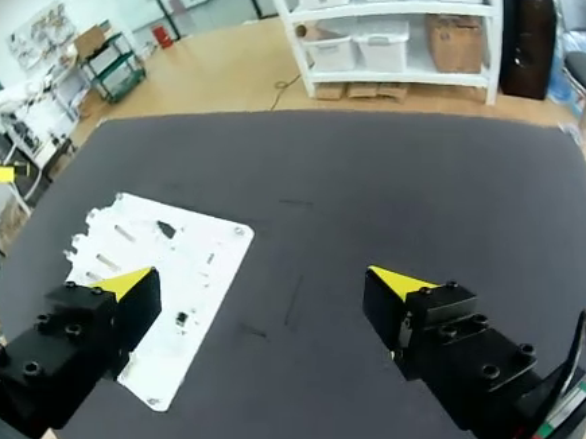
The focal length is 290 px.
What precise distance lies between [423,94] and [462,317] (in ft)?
5.051

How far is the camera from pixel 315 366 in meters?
0.252

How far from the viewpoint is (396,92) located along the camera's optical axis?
1.324 metres

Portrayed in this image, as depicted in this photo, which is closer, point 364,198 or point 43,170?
point 364,198

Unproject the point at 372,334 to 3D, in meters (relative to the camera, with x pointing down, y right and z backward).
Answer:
(0.113, 0.077, -0.254)

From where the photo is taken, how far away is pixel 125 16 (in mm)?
2756

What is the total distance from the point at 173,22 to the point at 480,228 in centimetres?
398.6

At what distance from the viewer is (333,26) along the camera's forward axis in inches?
47.82

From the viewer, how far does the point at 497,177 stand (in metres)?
0.287

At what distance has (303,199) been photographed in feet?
1.183

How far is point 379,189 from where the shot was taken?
33.6cm

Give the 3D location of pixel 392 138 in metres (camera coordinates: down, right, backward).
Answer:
(-0.109, 0.141, -0.370)

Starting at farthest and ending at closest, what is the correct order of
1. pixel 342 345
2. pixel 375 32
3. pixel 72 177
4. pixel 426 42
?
pixel 426 42 > pixel 375 32 > pixel 72 177 > pixel 342 345

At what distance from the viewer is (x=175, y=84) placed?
7.345 ft

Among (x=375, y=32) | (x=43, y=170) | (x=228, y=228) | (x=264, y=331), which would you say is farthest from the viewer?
(x=43, y=170)

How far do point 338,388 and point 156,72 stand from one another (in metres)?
3.399

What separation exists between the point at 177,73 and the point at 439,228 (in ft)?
9.343

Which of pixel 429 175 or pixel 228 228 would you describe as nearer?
pixel 429 175

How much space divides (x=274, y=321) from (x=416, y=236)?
17.5cm

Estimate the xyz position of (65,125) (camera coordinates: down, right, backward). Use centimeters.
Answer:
(-110.2, -298.3, -270.9)

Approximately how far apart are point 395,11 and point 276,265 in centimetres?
125.0

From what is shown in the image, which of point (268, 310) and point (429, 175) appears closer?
point (268, 310)

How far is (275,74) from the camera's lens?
1.789 metres
